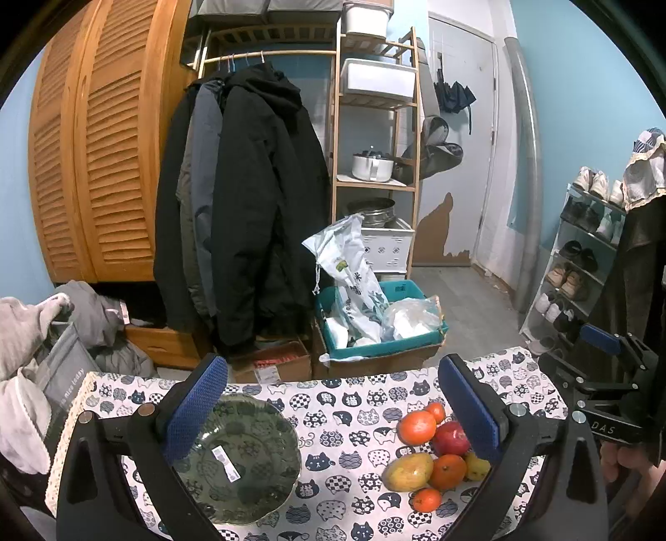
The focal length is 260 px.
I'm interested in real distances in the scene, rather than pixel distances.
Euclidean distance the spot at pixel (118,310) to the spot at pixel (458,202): 210 centimetres.
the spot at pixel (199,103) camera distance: 47 centimetres.
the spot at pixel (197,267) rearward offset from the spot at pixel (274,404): 14 centimetres.
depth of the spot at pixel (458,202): 164 centimetres.
